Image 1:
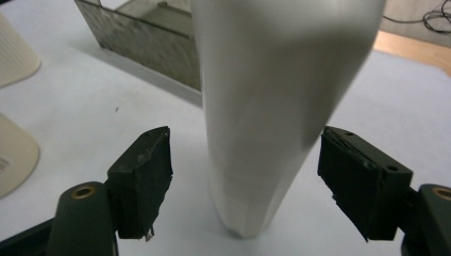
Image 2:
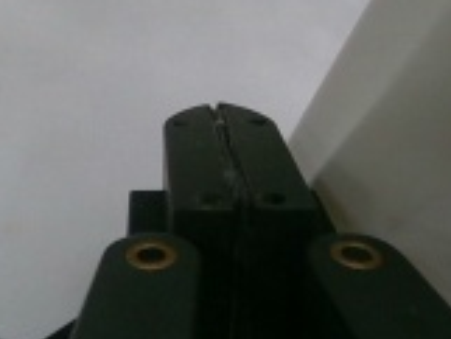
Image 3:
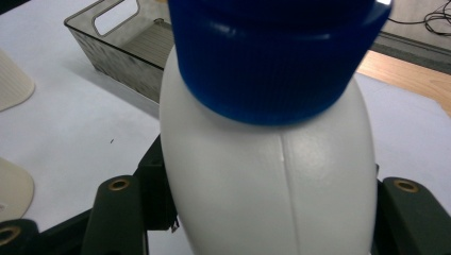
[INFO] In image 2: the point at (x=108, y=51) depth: 0.17 m
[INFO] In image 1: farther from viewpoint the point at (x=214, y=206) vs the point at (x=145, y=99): the point at (x=145, y=99)
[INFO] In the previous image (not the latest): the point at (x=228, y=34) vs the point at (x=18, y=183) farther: the point at (x=228, y=34)
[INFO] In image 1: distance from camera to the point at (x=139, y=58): 0.31 m
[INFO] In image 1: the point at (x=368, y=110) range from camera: 0.27 m
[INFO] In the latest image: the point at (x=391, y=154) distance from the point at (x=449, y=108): 0.15 m
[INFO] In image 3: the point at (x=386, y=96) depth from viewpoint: 0.32 m
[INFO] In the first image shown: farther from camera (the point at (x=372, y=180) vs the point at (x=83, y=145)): the point at (x=83, y=145)
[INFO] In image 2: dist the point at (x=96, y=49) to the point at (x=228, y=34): 0.04 m
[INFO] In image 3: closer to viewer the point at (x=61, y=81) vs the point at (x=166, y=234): the point at (x=166, y=234)
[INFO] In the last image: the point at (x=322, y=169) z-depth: 0.07 m
